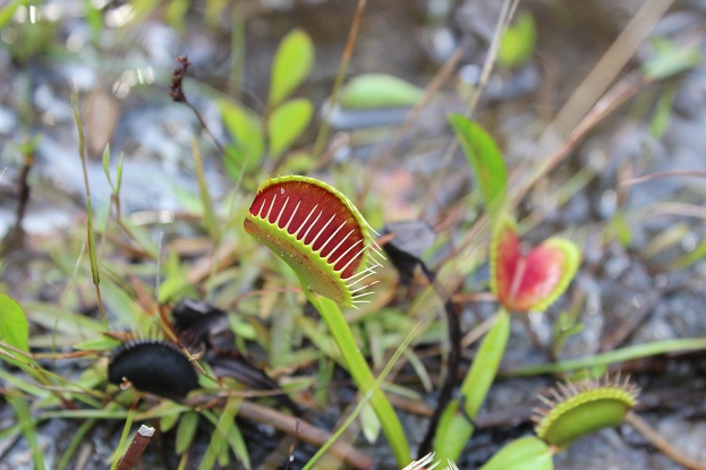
How far does the camera sit from the broad green leaf near (483,160)? A rough figure will do. Reply in plain English. Estimated at 239 millimetres.
